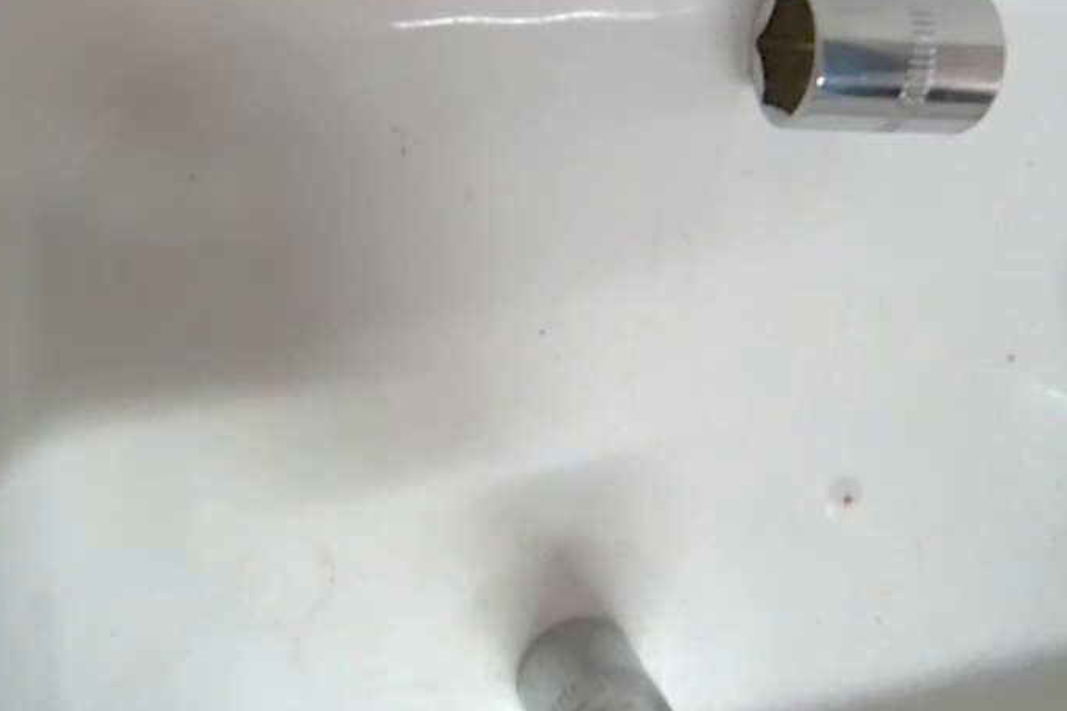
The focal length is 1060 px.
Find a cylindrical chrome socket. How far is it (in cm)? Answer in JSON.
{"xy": [870, 54], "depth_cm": 12.3}
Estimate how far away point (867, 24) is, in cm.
12.3
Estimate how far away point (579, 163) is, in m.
0.132
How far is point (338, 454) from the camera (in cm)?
13.0
